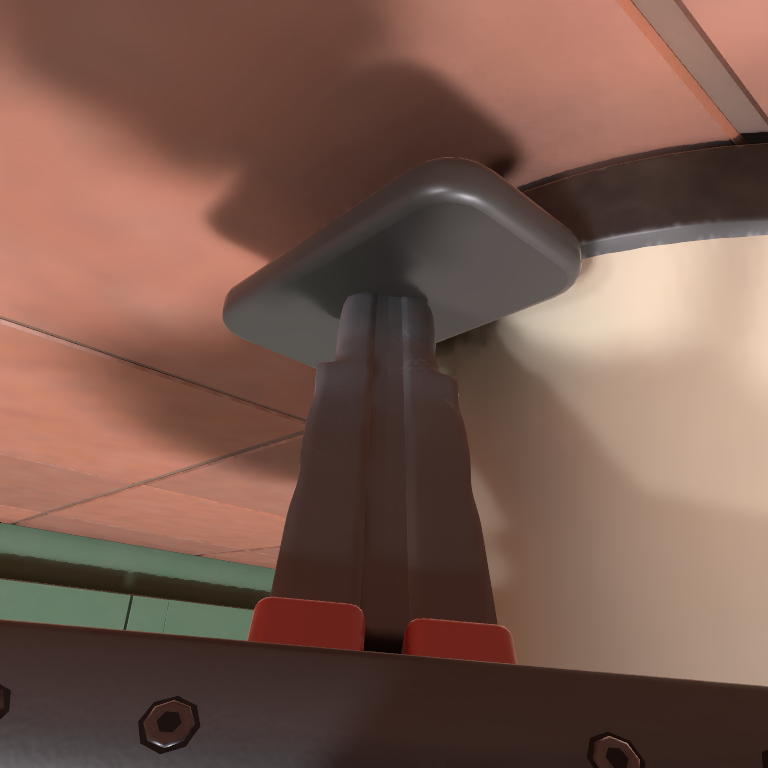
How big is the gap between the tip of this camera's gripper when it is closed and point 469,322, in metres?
0.022

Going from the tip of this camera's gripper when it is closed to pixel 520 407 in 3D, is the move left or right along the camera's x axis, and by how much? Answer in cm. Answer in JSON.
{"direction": "right", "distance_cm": 3.3}

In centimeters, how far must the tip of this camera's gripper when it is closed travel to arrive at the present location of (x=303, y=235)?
6.5

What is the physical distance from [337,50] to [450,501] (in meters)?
0.107

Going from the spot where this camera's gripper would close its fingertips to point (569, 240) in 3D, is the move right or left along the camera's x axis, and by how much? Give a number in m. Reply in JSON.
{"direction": "right", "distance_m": 0.040}

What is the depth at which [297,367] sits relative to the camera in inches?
12.57

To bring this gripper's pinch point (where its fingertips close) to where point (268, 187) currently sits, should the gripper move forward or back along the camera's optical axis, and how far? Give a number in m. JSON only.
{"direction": "forward", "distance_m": 0.028}

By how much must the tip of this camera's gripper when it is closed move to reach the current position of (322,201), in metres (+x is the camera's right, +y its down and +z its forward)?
(-0.019, -0.040, 0.032)

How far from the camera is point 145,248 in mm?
232

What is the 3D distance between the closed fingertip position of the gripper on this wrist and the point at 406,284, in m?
0.014

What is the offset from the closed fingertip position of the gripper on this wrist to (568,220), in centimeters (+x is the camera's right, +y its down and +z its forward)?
(4.7, -2.8, 0.5)

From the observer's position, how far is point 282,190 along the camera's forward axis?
7.74 inches

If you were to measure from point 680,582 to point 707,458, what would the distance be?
0.086ft

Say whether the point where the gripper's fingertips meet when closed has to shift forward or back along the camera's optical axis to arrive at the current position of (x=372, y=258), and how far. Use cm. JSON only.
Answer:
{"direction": "back", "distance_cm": 1.8}

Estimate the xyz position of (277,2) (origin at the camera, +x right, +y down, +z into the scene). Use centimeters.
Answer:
(-2.2, -8.0, 13.9)

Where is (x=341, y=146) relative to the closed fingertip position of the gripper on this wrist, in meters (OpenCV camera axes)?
(-0.012, -0.048, 0.010)

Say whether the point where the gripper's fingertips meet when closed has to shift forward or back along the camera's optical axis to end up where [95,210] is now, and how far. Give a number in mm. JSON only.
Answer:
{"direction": "forward", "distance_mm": 46}

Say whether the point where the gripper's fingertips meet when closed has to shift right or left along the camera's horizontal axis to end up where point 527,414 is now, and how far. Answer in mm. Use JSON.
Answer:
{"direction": "right", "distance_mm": 35}

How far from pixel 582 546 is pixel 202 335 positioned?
202mm

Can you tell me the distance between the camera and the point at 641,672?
129mm
